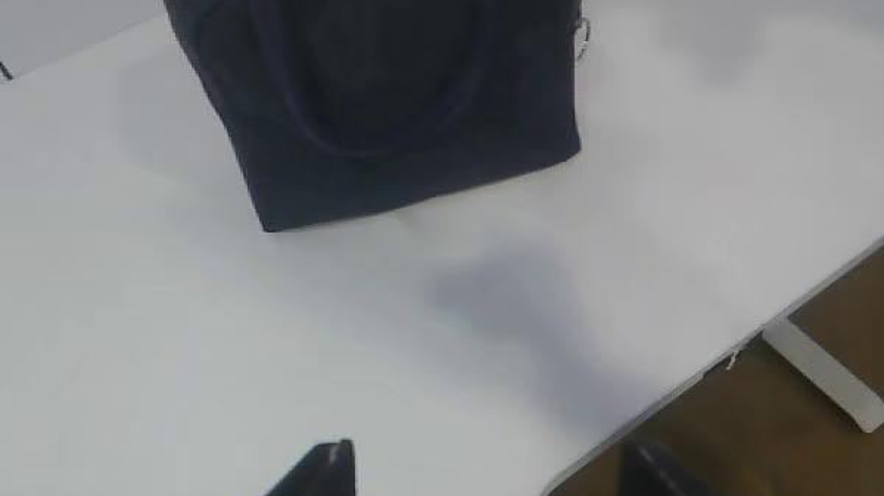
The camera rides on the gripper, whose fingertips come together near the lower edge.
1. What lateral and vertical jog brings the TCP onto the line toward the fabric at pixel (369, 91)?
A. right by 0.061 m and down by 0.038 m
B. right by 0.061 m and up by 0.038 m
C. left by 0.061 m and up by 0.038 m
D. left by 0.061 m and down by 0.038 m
C.
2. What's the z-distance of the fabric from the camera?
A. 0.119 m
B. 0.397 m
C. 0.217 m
B.
